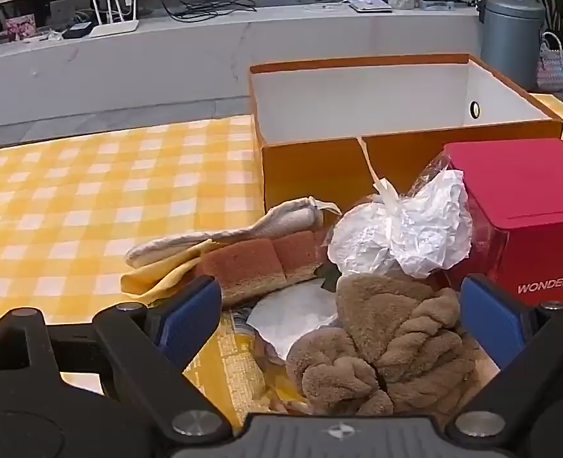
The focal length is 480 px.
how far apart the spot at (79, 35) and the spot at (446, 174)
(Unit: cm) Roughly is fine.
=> 181 cm
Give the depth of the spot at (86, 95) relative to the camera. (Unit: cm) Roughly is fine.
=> 177 cm
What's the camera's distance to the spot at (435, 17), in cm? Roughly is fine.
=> 169 cm
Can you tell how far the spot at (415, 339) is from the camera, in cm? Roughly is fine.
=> 28 cm
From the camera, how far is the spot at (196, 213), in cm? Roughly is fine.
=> 51 cm
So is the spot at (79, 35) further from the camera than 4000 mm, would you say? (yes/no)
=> no
